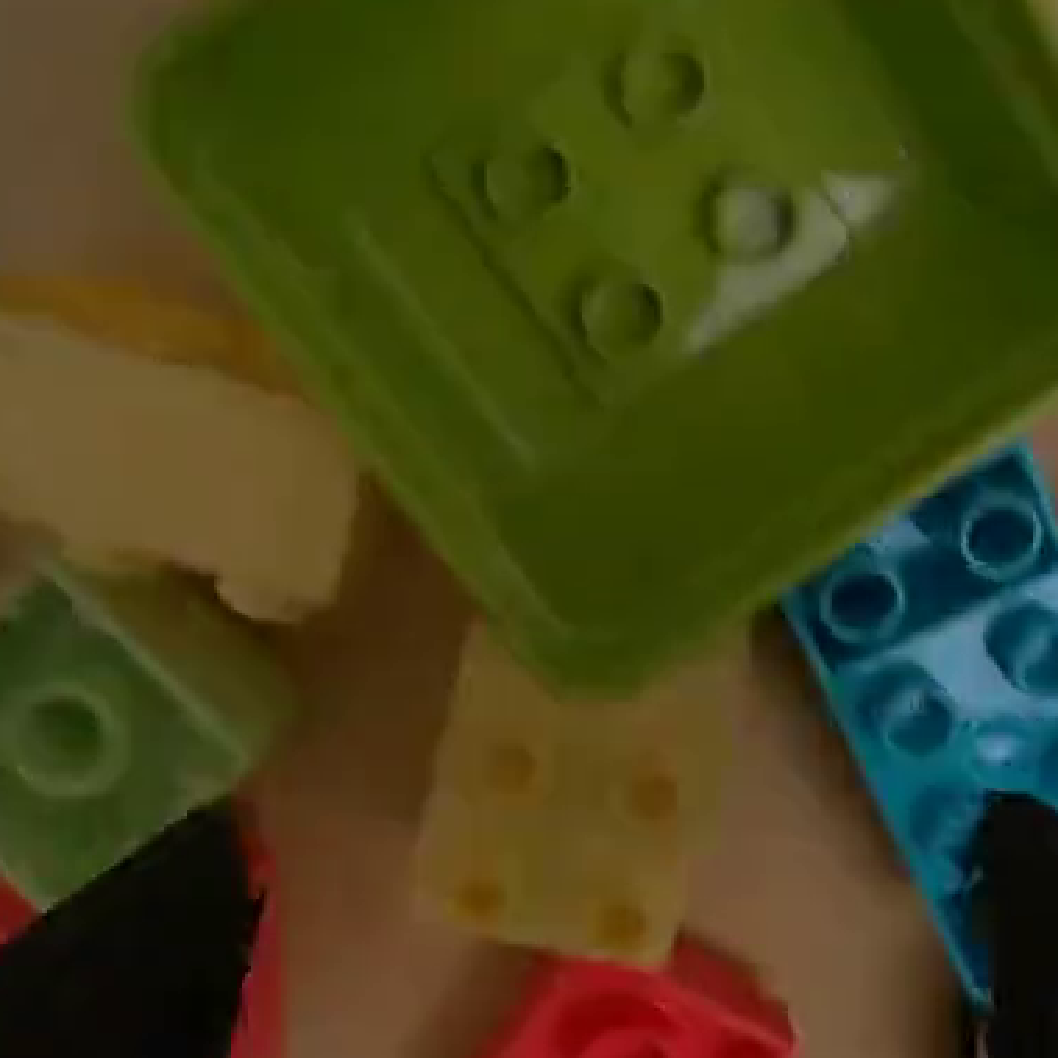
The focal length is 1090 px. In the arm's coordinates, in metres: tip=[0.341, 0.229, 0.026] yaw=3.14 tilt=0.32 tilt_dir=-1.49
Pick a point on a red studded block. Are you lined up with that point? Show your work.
Red studded block: pixel (633, 1039)
Spot straight below the gripper: (623, 720)
Gap right in the picture ≈ 0.001 m
Gap up in the picture ≈ -0.047 m
Picture right, in the arm's axes = (cos(yaw), sin(yaw)) = (cos(3.14), sin(3.14)) = (-1.000, 0.002)
Picture up, in the arm's axes = (-sin(yaw), cos(yaw)) = (-0.002, -1.000)
Move = gap right * picture right + gap up * picture up = 0.001 * (-1.000, 0.002) + (-0.047) * (-0.002, -1.000) = (-0.001, 0.047) m
New position = tip + move = (0.341, 0.229) + (-0.001, 0.047) = (0.340, 0.276) m
Distance to move = sqrt((-0.001)^2 + 0.047^2) = 0.047 m
Lined up (within 0.02 m)? 0.047 >= 0.02, so no
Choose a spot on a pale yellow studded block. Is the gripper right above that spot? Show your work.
Pale yellow studded block: pixel (586, 800)
Spot straight below the gripper: (623, 720)
Gap right in the picture ≈ -0.005 m
Gap up in the picture ≈ -0.009 m
Picture right, in the arm's axes = (cos(yaw), sin(yaw)) = (cos(3.14), sin(3.14)) = (-1.000, 0.002)
Picture up, in the arm's axes = (-sin(yaw), cos(yaw)) = (-0.002, -1.000)
Move = gap right * picture right + gap up * picture up = -0.005 * (-1.000, 0.002) + (-0.009) * (-0.002, -1.000) = (0.005, 0.009) m
New position = tip + move = (0.341, 0.229) + (0.005, 0.009) = (0.346, 0.238) m
Distance to move = sqrt(0.005^2 + 0.009^2) = 0.010 m
Lined up (within 0.02 m)? 0.010 < 0.02, so yes
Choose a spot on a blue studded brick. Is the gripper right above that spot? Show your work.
Blue studded brick: pixel (992, 677)
Spot straight below the gripper: (623, 720)
Gap right in the picture ≈ 0.042 m
Gap up in the picture ≈ 0.005 m
Picture right, in the arm's axes = (cos(yaw), sin(yaw)) = (cos(3.14), sin(3.14)) = (-1.000, 0.002)
Picture up, in the arm's axes = (-sin(yaw), cos(yaw)) = (-0.002, -1.000)
Move = gap right * picture right + gap up * picture up = 0.042 * (-1.000, 0.002) + 0.005 * (-0.002, -1.000) = (-0.042, -0.005) m
New position = tip + move = (0.341, 0.229) + (-0.042, -0.005) = (0.299, 0.224) m
Distance to move = sqrt((-0.042)^2 + (-0.005)^2) = 0.042 m
Lined up (within 0.02 m)? 0.042 >= 0.02, so no
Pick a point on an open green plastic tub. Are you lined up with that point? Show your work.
Open green plastic tub: pixel (658, 232)
Spot straight below the gripper: (623, 720)
Gap right in the picture ≈ 0.004 m
Gap up in the picture ≈ 0.055 m
Picture right, in the arm's axes = (cos(yaw), sin(yaw)) = (cos(3.14), sin(3.14)) = (-1.000, 0.002)
Picture up, in the arm's axes = (-sin(yaw), cos(yaw)) = (-0.002, -1.000)
Move = gap right * picture right + gap up * picture up = 0.004 * (-1.000, 0.002) + 0.055 * (-0.002, -1.000) = (-0.004, -0.055) m
New position = tip + move = (0.341, 0.229) + (-0.004, -0.055) = (0.337, 0.174) m
Distance to move = sqrt((-0.004)^2 + (-0.055)^2) = 0.055 m
Lined up (within 0.02 m)? 0.055 >= 0.02, so no
